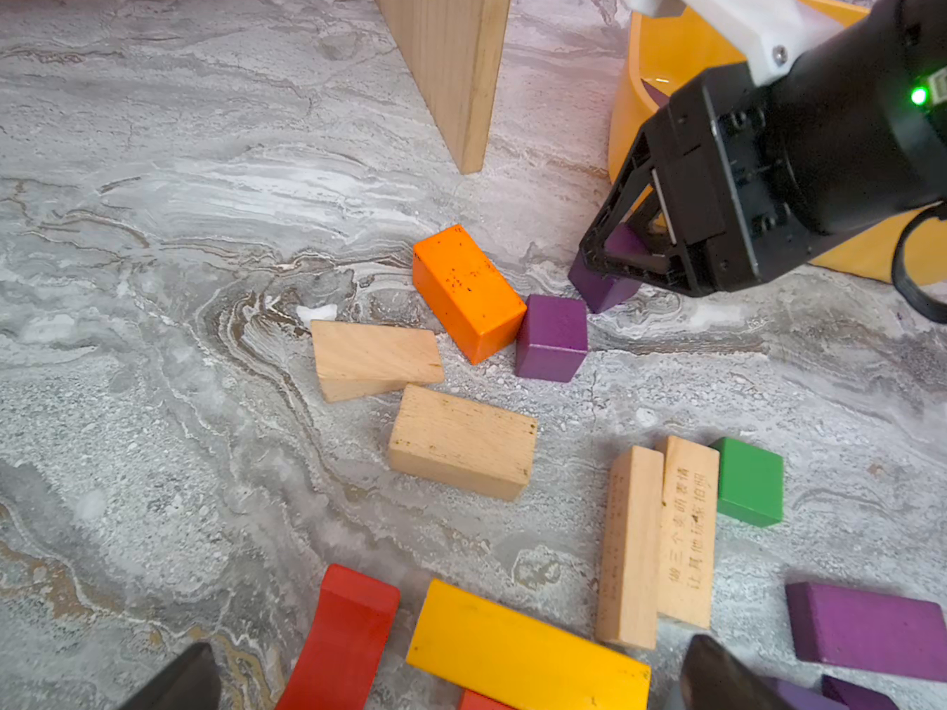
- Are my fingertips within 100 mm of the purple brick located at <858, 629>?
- No
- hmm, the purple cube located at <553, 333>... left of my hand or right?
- Right, as far as I can tell.
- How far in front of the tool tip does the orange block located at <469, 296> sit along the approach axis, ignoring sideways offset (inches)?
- That'd be 6.4 in.
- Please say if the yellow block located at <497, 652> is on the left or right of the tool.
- My answer: right.
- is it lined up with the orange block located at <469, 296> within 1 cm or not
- No
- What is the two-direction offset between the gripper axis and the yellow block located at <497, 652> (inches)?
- To center the yellow block located at <497, 652> on the tool axis, the gripper moves 0.7 in right and 2.9 in down.
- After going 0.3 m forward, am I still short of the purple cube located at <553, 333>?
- No
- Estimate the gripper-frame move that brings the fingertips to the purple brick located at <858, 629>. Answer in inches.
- In the end effector's own frame, reaching the purple brick located at <858, 629> takes a move of 6.7 in right, 3.3 in down and 2.8 in forward.
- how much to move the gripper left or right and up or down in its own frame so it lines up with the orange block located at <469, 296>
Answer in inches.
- Move the gripper 0.3 in right and 0.9 in up.
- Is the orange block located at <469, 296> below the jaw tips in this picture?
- No.
